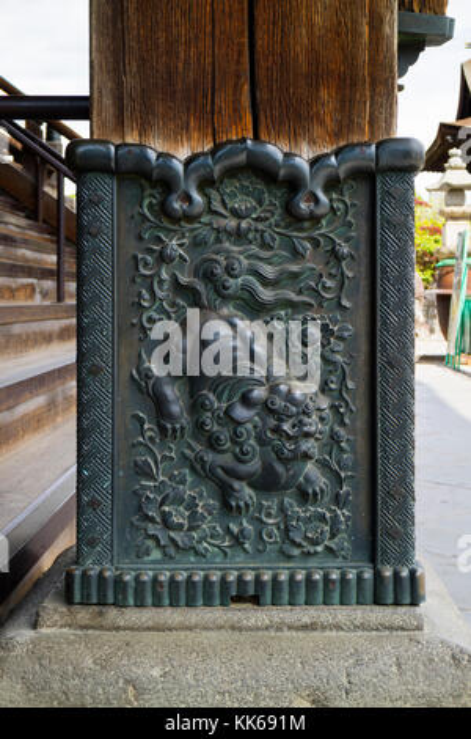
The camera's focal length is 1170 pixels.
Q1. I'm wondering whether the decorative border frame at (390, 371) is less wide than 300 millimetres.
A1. No.

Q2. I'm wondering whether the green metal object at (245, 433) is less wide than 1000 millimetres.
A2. Yes.

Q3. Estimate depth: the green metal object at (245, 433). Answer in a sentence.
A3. Relative to the camera, the green metal object at (245, 433) sits at a depth of 215.2 centimetres.

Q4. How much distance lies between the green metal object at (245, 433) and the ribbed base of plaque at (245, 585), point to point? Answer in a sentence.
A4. The distance of the green metal object at (245, 433) from the ribbed base of plaque at (245, 585) is about 28.0 centimetres.

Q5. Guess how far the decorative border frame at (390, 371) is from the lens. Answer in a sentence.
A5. The distance between the lens and the decorative border frame at (390, 371) is 213.8 centimetres.

